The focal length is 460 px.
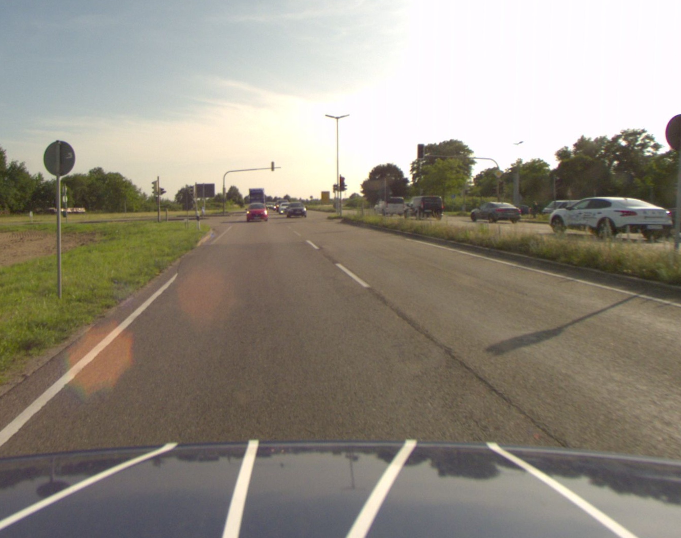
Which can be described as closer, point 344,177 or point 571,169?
point 344,177

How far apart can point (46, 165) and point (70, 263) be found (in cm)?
628

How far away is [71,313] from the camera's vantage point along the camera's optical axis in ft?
21.8

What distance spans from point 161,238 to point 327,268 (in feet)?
32.0

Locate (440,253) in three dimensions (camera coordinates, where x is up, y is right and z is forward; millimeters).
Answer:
(489, 2545, 13416)

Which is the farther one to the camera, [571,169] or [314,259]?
[571,169]

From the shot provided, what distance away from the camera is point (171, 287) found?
9.02 metres

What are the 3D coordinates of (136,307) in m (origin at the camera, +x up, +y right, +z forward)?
(-0.66, -3.39, 7.32)

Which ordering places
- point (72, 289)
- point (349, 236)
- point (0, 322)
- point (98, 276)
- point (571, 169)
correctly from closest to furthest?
point (0, 322) → point (72, 289) → point (98, 276) → point (349, 236) → point (571, 169)

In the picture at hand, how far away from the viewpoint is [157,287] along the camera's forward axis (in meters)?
9.00

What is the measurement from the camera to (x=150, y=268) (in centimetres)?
1065

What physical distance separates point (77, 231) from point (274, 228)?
1387cm

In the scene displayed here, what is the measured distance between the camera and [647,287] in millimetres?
8139

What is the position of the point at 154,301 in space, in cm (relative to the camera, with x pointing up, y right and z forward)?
(-59, -324, 770)

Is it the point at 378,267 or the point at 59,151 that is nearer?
the point at 59,151

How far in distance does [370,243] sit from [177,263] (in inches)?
268

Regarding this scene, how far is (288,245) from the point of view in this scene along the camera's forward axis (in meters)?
16.0

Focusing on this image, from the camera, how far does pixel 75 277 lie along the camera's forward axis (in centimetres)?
993

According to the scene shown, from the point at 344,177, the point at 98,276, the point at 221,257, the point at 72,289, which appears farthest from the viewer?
the point at 344,177

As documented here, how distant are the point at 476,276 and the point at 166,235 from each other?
14742 millimetres

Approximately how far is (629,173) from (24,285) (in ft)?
316

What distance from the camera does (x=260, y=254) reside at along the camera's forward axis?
46.6 ft

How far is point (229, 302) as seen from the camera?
25.2 feet
